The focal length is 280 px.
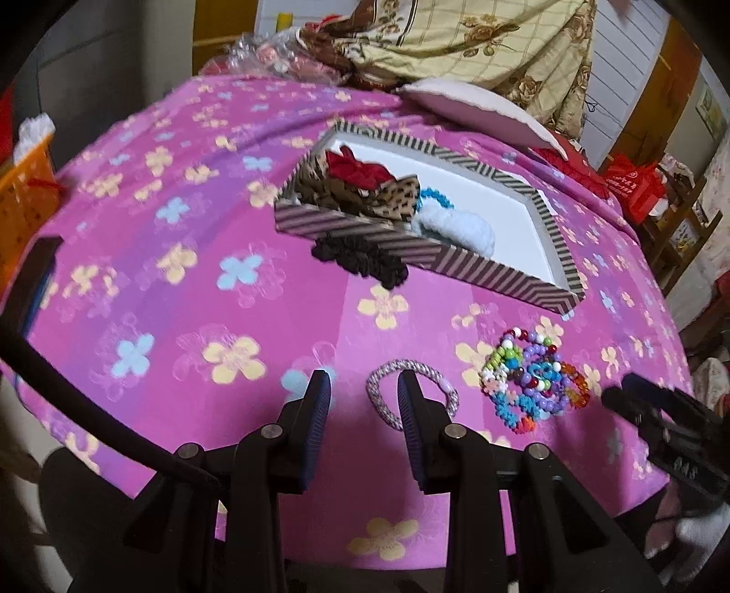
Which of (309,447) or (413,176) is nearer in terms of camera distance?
(309,447)

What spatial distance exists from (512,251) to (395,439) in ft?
0.855

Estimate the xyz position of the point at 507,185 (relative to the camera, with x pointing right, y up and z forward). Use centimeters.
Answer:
(22.2, 19.0, 37.1)

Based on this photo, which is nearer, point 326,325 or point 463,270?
point 326,325

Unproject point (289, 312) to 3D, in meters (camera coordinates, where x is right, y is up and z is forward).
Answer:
(-0.056, -0.005, 0.202)

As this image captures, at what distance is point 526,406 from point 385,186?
228 mm

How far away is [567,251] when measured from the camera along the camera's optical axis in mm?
280

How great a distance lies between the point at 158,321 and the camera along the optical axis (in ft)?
0.562

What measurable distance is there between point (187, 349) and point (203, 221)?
0.136 m

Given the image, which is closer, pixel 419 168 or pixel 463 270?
pixel 463 270

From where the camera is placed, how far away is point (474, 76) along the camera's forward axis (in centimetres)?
62.1

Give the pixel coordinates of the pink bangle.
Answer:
(373, 387)

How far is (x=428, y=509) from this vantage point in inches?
5.61

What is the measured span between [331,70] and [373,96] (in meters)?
0.276

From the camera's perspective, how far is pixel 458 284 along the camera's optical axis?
0.830ft

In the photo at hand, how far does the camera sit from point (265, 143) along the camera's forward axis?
333mm

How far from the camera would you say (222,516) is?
11.5cm

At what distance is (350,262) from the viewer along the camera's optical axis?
23.0cm
